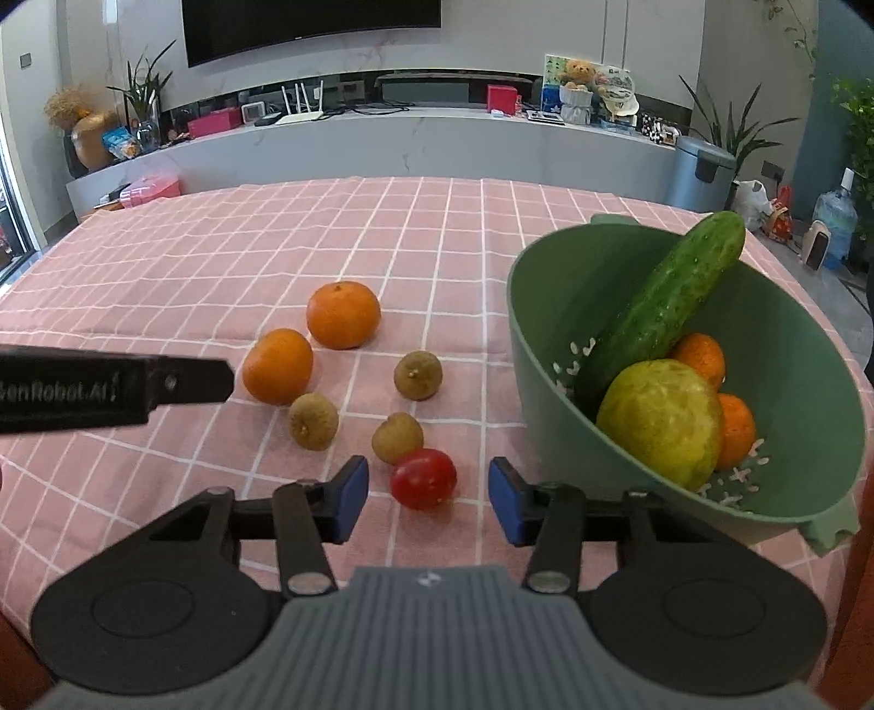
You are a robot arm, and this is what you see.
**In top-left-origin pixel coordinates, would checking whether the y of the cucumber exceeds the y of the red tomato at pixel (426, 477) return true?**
no

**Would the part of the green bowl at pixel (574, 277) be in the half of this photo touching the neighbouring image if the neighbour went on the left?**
no

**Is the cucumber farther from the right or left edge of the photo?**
left

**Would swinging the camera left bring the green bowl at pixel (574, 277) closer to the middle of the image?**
no

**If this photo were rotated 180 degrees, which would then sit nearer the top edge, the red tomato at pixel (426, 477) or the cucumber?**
the red tomato

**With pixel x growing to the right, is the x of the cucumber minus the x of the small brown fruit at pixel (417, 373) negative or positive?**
positive

